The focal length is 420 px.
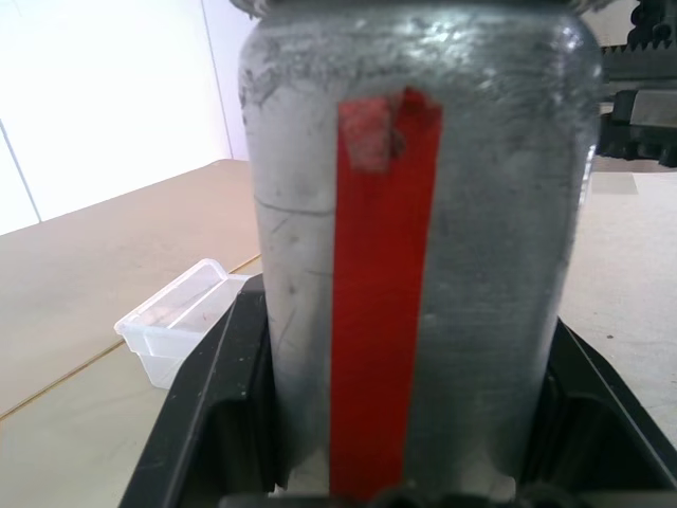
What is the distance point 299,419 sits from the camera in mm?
61

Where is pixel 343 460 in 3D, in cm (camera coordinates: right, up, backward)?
(0.0, -3.0, -6.0)

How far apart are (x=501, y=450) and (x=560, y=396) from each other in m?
0.01

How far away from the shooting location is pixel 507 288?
55 mm

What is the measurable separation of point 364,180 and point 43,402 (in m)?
0.31

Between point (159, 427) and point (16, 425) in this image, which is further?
point (16, 425)

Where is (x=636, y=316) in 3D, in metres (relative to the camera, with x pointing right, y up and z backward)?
(0.202, -0.044, -0.284)

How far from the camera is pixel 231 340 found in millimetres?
65

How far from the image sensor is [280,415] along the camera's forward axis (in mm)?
64

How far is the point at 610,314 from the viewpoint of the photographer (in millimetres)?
290

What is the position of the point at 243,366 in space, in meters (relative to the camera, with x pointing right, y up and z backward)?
(-0.014, -0.017, -0.060)

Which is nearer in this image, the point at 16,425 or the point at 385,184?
the point at 385,184

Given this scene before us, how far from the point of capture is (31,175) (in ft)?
2.13

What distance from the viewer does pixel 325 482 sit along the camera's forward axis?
0.06 metres

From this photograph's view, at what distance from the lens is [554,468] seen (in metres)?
0.06

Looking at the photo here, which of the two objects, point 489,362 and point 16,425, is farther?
point 16,425

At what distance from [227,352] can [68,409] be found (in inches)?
10.54

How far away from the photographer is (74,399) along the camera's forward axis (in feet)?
0.89
